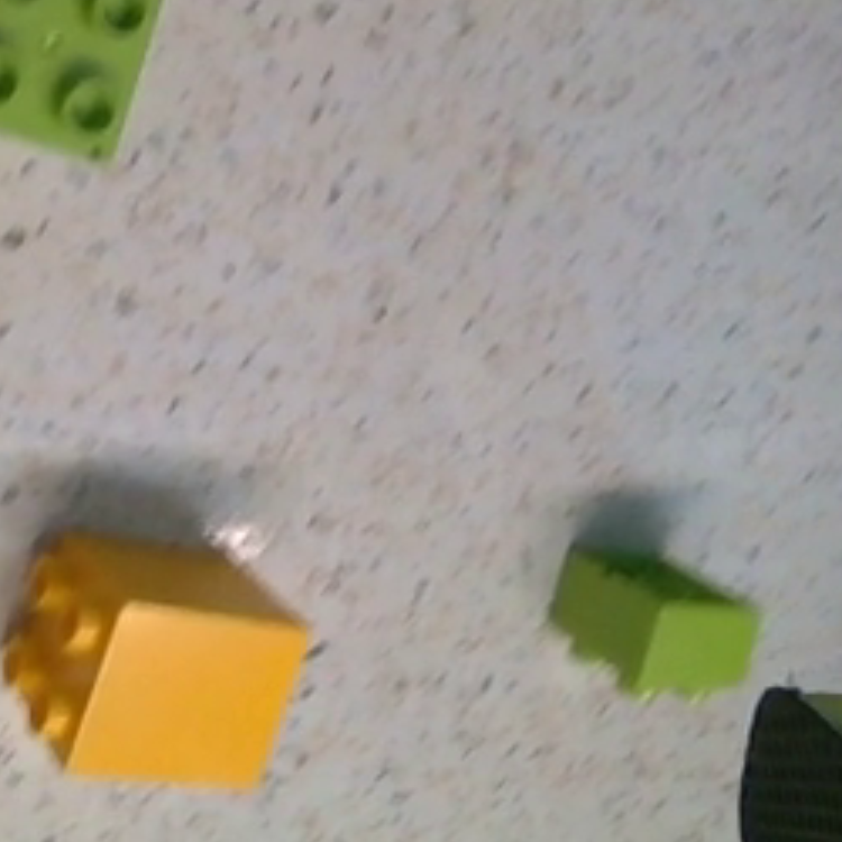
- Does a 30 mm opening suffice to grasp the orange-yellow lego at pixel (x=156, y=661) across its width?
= No.
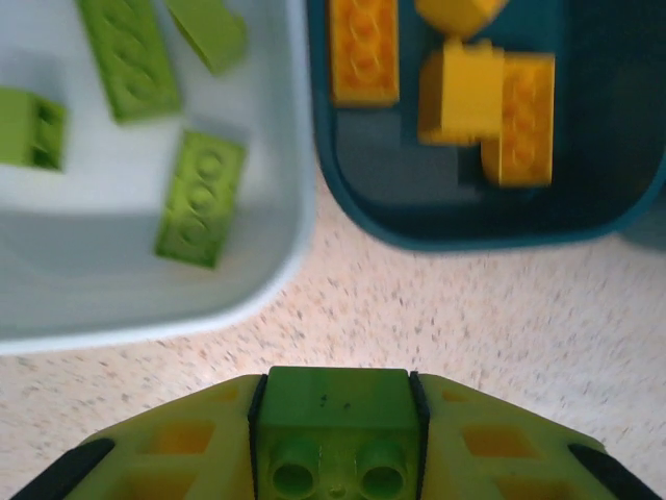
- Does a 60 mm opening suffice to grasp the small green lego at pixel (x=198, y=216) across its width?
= Yes.
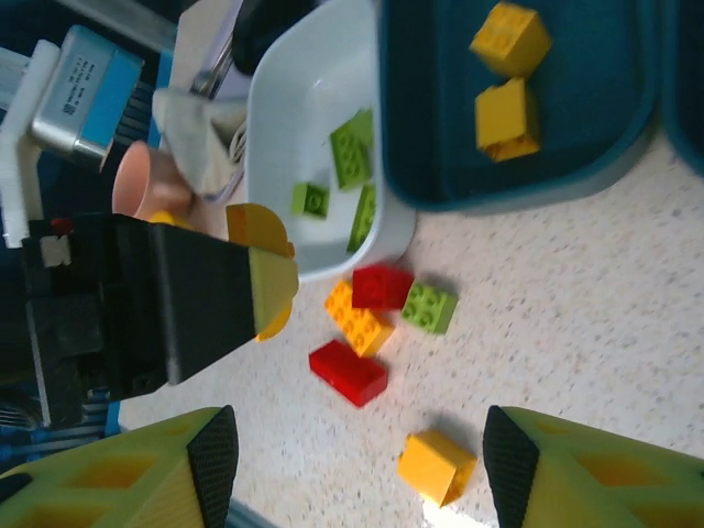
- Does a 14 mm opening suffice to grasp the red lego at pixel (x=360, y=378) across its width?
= No.
